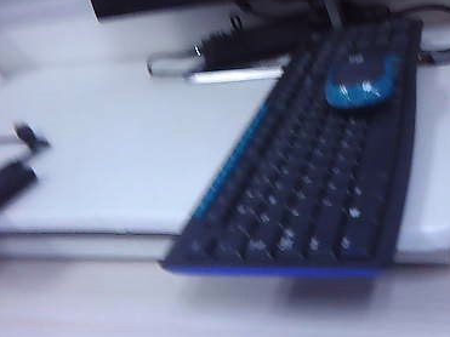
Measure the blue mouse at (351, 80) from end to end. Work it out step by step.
True size ≈ 5.4 cm
Edge pixels: (326, 80), (394, 80)
Apparent size = 394 − 326 = 68 px
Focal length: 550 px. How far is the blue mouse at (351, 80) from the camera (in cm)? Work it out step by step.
Depth = focal length × true size / apparent size = 550 × 5.4 / 68 = 43.7 cm
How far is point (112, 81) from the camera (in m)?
0.780
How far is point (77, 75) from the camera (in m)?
0.847
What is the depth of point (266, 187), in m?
0.381
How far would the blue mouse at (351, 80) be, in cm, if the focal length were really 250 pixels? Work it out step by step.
Depth = focal length × true size / apparent size = 250 × 5.4 / 68 = 19.9 cm
